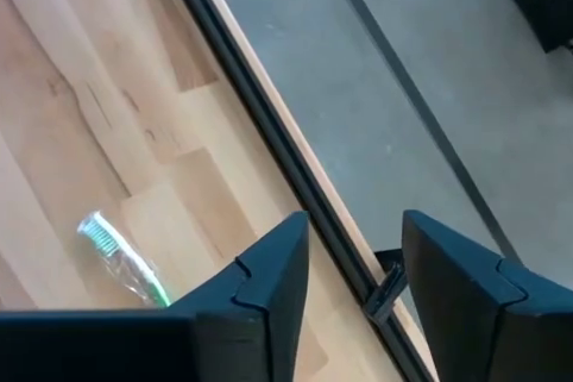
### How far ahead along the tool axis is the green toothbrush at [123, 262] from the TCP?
0.155 m more.

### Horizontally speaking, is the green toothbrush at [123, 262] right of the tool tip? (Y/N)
N

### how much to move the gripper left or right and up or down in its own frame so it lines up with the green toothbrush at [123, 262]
You'd move 0.168 m to the left and 0.119 m down.

